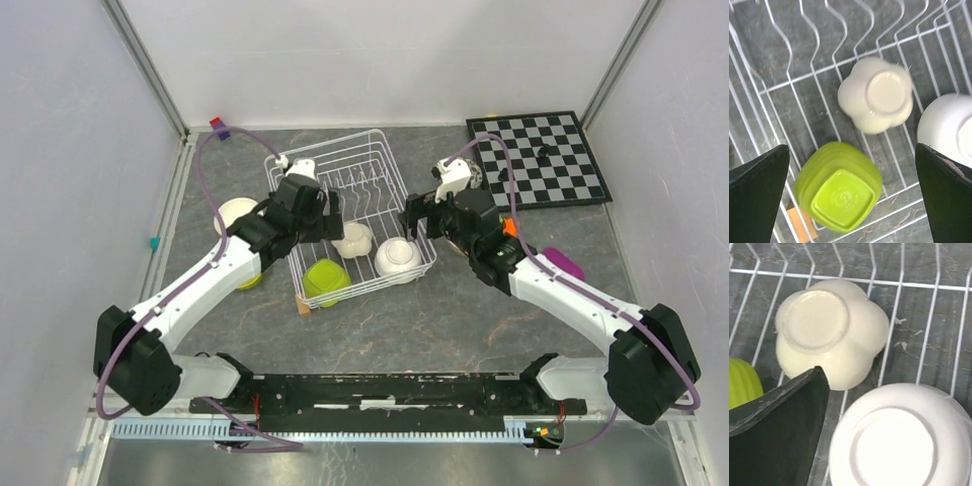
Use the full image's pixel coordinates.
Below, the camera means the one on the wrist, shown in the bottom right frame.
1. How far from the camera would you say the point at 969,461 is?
25.4 cm
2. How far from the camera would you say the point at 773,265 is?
43.1 cm
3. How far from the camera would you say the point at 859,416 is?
27.5 cm
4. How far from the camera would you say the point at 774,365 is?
39.6 cm
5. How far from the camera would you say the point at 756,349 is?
40.5 cm
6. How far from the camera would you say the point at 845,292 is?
32.6 cm
